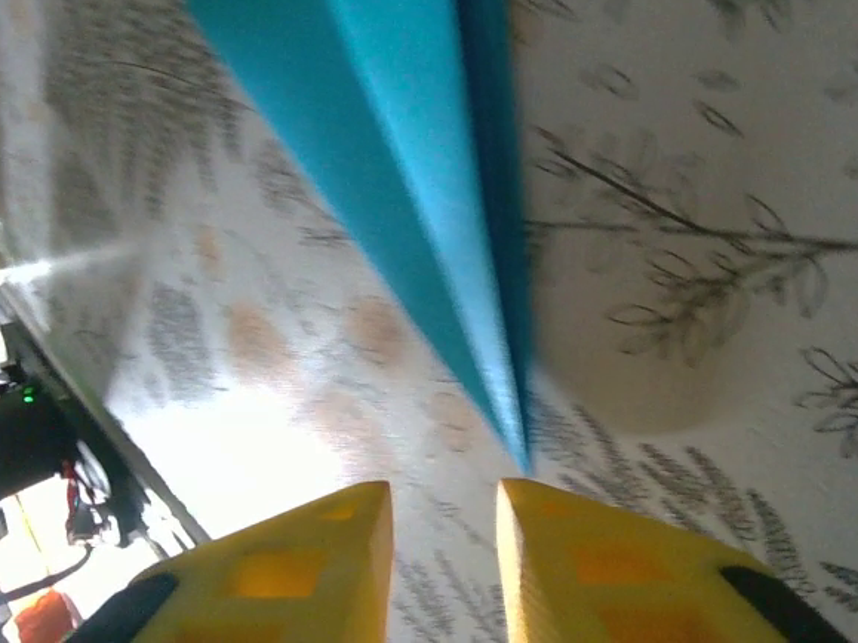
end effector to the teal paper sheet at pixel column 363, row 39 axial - 47 millimetres
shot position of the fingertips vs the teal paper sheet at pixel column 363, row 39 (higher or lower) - lower
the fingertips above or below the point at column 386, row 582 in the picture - above
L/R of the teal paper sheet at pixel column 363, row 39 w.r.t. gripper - left
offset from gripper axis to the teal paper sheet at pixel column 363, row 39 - 15 millimetres left; 68 millimetres up
